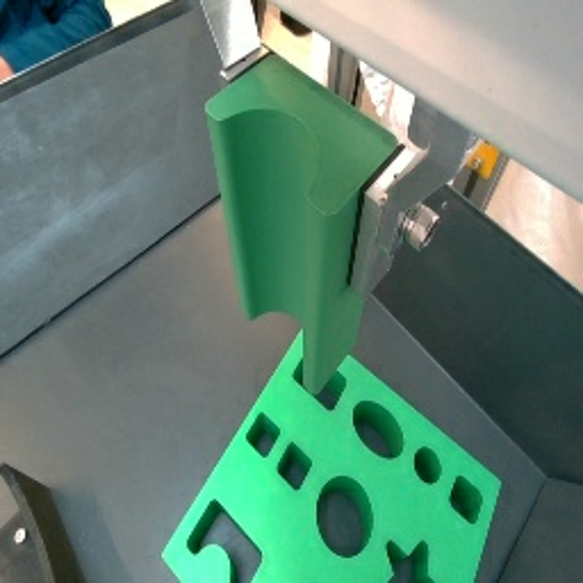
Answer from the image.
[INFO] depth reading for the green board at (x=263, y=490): 13.1 in
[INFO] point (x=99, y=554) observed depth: 13.8 in
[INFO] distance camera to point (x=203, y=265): 20.1 in
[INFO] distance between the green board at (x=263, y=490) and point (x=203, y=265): 10.4 in
